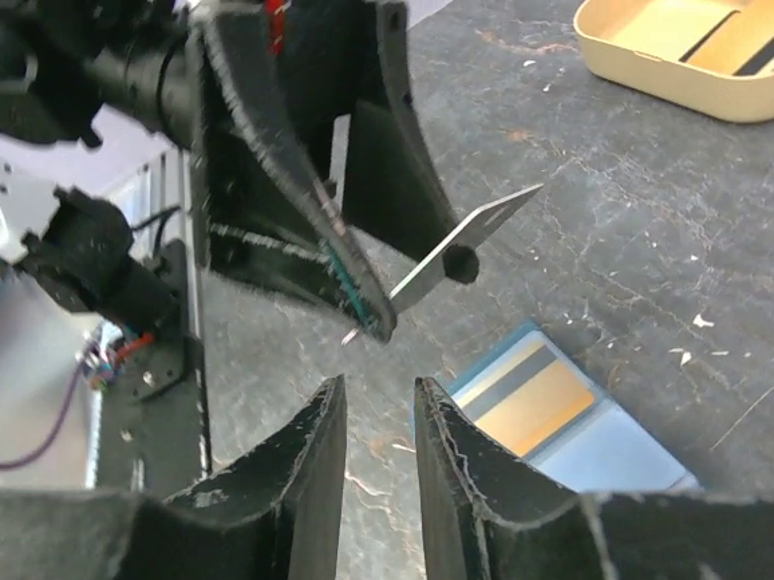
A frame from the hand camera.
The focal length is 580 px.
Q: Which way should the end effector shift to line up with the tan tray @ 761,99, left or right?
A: right
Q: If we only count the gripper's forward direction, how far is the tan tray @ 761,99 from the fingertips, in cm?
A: approx. 25.8 centimeters
